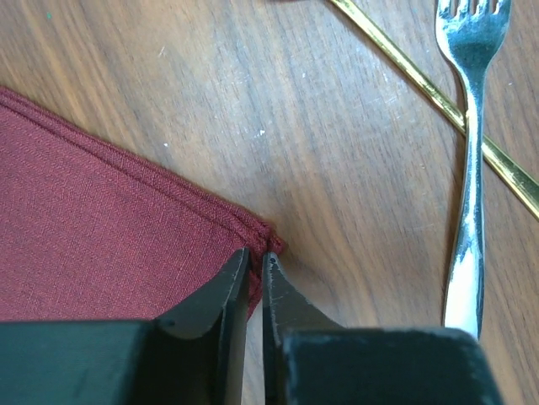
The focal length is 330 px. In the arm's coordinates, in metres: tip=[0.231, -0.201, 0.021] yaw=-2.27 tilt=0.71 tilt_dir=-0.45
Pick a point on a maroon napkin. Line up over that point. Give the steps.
Maroon napkin: pixel (109, 236)
Spot straight below the gripper: (261, 253)
Error right in the image ≈ -0.078 m
Error up in the image ≈ 0.005 m
Image right, in the arm's axes = (cos(yaw), sin(yaw)) = (cos(-2.27), sin(-2.27)) = (-0.644, -0.765)
Image up, in the arm's axes = (-sin(yaw), cos(yaw)) = (0.765, -0.644)
Move = error right * image right + error up * image up = -0.078 * (-0.644, -0.765) + 0.005 * (0.765, -0.644) = (0.054, 0.056) m
New position = tip + move = (0.231, -0.201) + (0.054, 0.056) = (0.285, -0.145) m
Length of the move = sqrt(0.054^2 + 0.056^2) = 0.078 m
Lined up already (within 0.02 m)? 0.078 >= 0.02, so no
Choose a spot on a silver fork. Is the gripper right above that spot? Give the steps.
Silver fork: pixel (470, 35)
Spot straight below the gripper: (261, 253)
Error right in the image ≈ 0.084 m
Error up in the image ≈ 0.093 m
Image right, in the arm's axes = (cos(yaw), sin(yaw)) = (cos(-2.27), sin(-2.27)) = (-0.644, -0.765)
Image up, in the arm's axes = (-sin(yaw), cos(yaw)) = (0.765, -0.644)
Move = error right * image right + error up * image up = 0.084 * (-0.644, -0.765) + 0.093 * (0.765, -0.644) = (0.017, -0.124) m
New position = tip + move = (0.231, -0.201) + (0.017, -0.124) = (0.248, -0.325) m
Length of the move = sqrt(0.017^2 + (-0.124)^2) = 0.125 m
Lined up (within 0.02 m)? 0.125 >= 0.02, so no
